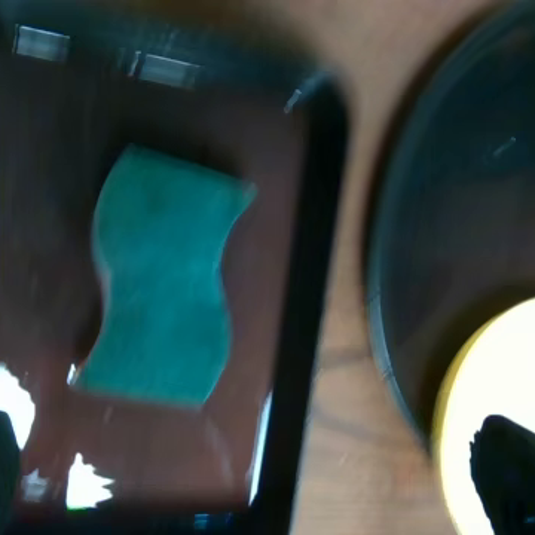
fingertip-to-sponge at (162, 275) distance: 0.15 meters
